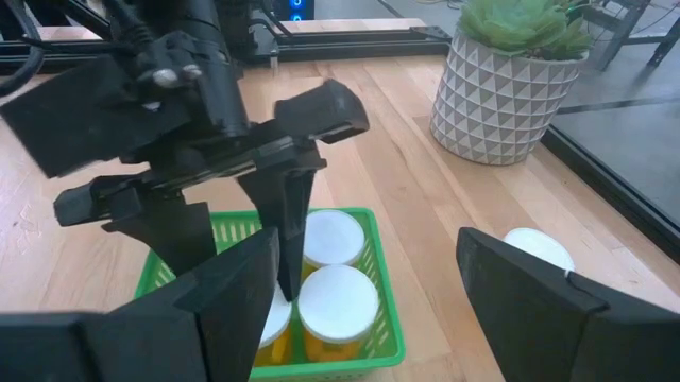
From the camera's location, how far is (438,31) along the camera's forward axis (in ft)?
2.146

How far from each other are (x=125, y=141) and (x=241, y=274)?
0.296ft

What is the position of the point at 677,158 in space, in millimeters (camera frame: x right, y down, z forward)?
(2121, -200, 2137)

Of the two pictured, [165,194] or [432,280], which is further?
[432,280]

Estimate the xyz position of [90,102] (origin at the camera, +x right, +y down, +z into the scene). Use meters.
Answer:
(-0.090, -0.032, 0.124)

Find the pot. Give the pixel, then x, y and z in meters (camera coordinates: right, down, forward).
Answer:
(508, 90), at (0.166, -0.098, 0.334)

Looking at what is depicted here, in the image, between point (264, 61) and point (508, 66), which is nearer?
point (508, 66)

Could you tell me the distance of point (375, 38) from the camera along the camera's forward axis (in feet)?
2.006

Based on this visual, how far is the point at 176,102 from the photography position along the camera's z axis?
0.143 m

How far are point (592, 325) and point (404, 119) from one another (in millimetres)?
419

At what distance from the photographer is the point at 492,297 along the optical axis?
0.087 meters

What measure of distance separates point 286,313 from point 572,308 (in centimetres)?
14.6

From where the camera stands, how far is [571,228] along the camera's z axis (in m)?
0.334

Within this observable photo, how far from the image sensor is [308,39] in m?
0.587

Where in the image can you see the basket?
(388,317)

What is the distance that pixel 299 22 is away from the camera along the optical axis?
66.5cm

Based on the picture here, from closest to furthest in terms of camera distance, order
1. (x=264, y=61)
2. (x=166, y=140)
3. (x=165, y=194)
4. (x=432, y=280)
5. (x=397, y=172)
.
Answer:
(x=166, y=140)
(x=165, y=194)
(x=432, y=280)
(x=397, y=172)
(x=264, y=61)

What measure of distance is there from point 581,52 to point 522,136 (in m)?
0.091

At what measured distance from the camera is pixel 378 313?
0.206 m
